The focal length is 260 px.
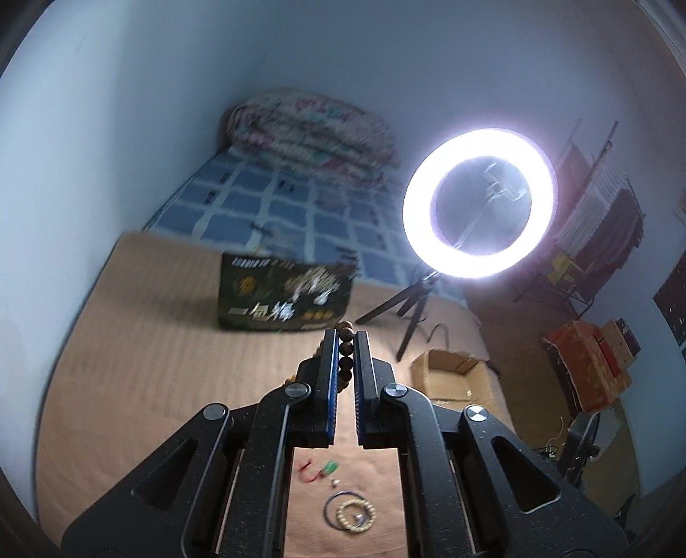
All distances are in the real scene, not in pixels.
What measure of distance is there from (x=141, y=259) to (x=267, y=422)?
55.5 cm

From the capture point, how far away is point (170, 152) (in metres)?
0.560

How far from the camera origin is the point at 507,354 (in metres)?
1.215

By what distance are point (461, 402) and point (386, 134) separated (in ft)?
3.342

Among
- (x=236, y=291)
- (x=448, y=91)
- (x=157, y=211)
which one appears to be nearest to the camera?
(x=236, y=291)

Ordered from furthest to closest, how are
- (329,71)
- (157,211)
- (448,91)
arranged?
(448,91)
(329,71)
(157,211)

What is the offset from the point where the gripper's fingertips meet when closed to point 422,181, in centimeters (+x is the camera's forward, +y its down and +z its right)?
(21.0, -15.8, 10.9)

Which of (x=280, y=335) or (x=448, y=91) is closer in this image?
(x=280, y=335)

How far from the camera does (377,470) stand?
13.23 inches

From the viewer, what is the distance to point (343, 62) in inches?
42.36

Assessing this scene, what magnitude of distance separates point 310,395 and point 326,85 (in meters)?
1.486

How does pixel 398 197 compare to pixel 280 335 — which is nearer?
pixel 280 335

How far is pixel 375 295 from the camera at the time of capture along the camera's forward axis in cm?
65.7

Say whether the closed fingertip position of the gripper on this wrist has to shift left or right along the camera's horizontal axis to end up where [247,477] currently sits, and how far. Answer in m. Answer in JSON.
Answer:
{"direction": "left", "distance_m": 0.021}

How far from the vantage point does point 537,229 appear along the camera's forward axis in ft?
1.181

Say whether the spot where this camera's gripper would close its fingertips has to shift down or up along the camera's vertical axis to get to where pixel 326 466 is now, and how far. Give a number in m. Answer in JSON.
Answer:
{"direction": "down", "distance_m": 0.262}

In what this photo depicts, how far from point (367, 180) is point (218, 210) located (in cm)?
67.8

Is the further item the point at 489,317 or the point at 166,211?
the point at 489,317

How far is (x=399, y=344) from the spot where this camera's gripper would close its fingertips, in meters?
0.474

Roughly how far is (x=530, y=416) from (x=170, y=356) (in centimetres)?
146.0

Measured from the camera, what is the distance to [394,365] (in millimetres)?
522

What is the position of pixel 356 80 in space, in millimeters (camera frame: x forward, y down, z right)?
(1155, -1019, 69)

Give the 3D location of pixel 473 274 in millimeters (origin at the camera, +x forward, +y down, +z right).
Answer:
(439, 7, 235)

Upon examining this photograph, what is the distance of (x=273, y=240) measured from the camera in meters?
0.683

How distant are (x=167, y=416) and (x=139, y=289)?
0.252m

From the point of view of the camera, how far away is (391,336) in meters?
0.579

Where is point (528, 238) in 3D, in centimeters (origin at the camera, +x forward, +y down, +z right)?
(37.5, -5.5, 32.0)
